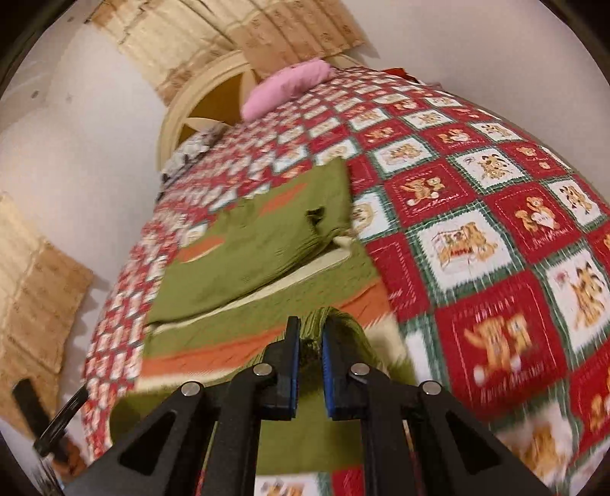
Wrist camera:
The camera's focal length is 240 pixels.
Relative to point <422, 224>, how far back does point <334, 203> sit?
Estimated 7.4 centimetres.

How far off is point <324, 71> from whoever took this picture?
Roughly 84.5 centimetres from the viewpoint.

quick q: point <207, 276> under 70 centimetres from the cam?
yes

Is point <266, 368> nearer than 20 centimetres to the camera or not?
yes

Check which of point <193, 153> and point <224, 327> is farther from the camera.
Point <193, 153> is further away.

What's the straight distance from point <266, 368> over to point <193, 153>?
I get 153.8 centimetres.

Could you work out the distance between point <324, 71> and point <224, 327>?
116.3 centimetres or so.

If I drew a straight line from point <207, 276> to point <334, 203>, how long would it be?
roughly 22.7 centimetres

